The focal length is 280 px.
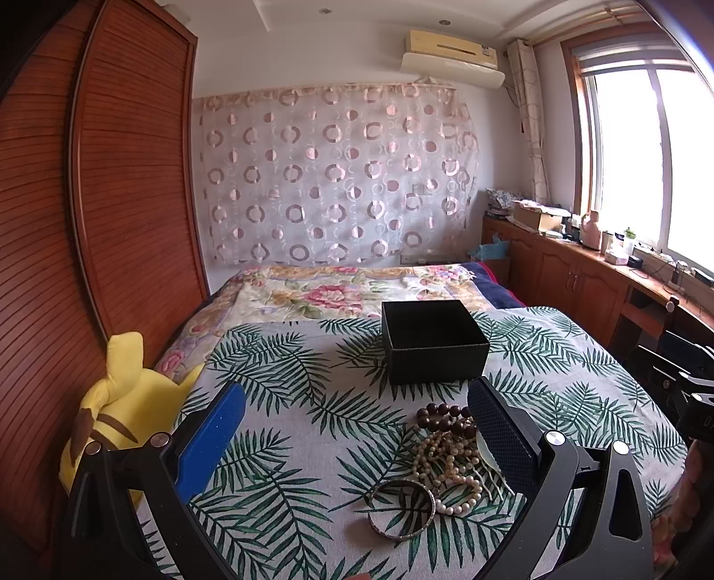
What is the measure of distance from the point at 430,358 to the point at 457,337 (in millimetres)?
114

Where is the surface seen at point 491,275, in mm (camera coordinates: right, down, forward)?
(787, -163, 1459)

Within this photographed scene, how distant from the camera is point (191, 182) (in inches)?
41.61

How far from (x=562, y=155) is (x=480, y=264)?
1.228m

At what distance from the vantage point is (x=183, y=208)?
102.3cm

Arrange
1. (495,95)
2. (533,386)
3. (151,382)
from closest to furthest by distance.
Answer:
(533,386), (151,382), (495,95)

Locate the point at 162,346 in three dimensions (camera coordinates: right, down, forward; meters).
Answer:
(-0.743, 0.165, 0.850)

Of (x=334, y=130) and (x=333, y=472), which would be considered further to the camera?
(x=334, y=130)

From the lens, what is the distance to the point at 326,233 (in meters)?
2.135

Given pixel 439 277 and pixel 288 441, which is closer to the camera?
pixel 288 441

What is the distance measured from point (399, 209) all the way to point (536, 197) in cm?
116.1

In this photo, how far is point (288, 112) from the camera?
1.681m

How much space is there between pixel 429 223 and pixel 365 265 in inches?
25.49

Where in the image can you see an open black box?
[433,346]

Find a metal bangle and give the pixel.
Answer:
(402, 509)

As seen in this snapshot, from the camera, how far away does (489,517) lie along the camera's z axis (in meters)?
0.164

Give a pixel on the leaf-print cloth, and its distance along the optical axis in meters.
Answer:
[295, 402], 0.312 meters

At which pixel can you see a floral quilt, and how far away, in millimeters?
(348, 290), 1327 millimeters

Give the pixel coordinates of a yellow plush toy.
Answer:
[116, 411]

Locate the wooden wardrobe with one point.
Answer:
(89, 223)

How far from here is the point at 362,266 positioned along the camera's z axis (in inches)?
89.82

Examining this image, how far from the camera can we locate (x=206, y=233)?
201.4cm

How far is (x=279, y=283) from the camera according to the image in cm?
135.5
